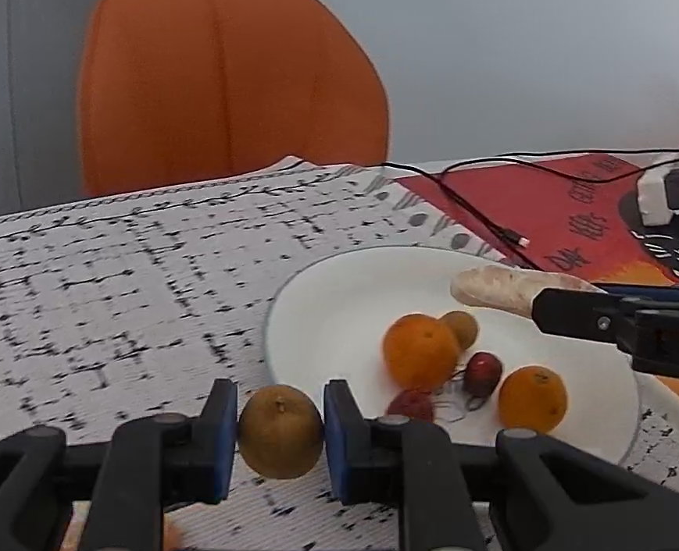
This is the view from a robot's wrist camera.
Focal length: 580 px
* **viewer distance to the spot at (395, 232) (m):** 0.475
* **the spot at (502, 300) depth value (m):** 0.245
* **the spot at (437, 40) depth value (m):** 1.101
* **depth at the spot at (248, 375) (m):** 0.311
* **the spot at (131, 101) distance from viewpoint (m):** 0.633
